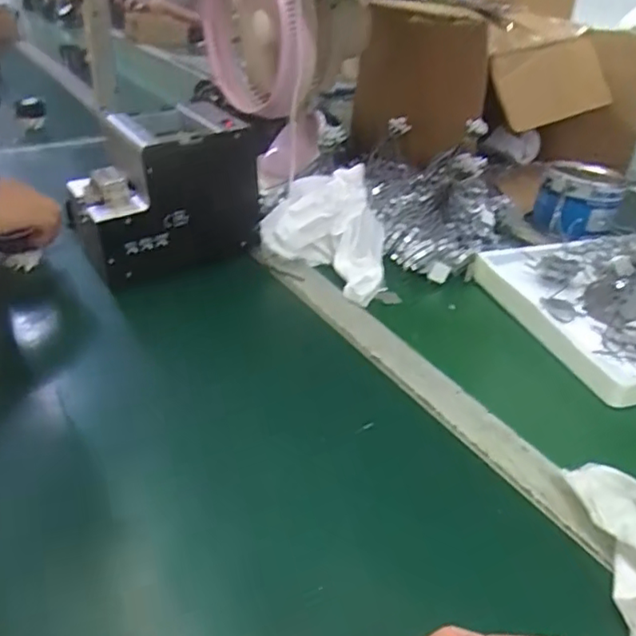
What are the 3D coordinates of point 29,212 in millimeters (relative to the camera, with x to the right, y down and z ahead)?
(-271, -99, 568)

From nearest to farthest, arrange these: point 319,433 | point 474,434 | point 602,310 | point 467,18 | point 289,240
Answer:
point 474,434 → point 319,433 → point 602,310 → point 289,240 → point 467,18

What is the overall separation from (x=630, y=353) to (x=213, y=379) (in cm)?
39.7

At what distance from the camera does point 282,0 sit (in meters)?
0.69

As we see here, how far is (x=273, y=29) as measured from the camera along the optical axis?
81.7 centimetres

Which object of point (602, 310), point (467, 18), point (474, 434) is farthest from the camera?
point (467, 18)

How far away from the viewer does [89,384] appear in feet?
1.90

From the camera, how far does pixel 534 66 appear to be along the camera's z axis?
2.990ft

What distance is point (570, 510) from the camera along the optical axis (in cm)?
41.1

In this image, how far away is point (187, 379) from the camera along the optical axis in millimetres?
600

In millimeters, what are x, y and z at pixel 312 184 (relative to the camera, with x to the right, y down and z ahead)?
(-6, -157, 709)

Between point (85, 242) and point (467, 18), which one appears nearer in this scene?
point (85, 242)

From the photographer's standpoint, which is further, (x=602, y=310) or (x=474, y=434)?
(x=602, y=310)

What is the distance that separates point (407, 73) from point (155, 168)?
52.3 centimetres

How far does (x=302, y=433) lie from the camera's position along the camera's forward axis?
0.57 metres

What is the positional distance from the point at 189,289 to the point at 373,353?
22.0 centimetres

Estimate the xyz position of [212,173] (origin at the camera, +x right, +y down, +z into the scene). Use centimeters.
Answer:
(-11.5, -15.7, 65.6)

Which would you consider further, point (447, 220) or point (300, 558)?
point (447, 220)

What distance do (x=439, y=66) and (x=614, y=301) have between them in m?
0.48

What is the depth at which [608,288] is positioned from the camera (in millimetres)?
629

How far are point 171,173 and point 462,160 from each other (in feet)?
1.10

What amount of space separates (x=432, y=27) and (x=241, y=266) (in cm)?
49.0

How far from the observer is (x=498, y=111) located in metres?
0.94
